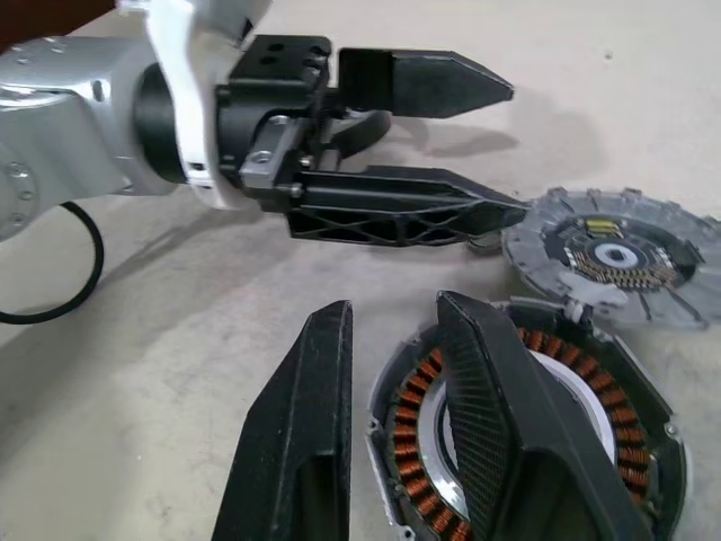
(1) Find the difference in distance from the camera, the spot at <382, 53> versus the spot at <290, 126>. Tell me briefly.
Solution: With the spot at <290, 126> set to zero depth, the spot at <382, 53> sits at 4.5 cm.
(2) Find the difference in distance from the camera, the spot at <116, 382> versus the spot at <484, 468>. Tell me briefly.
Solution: With the spot at <484, 468> set to zero depth, the spot at <116, 382> sits at 15.1 cm.
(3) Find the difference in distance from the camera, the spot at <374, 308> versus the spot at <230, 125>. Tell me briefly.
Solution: With the spot at <230, 125> set to zero depth, the spot at <374, 308> sits at 5.5 cm.
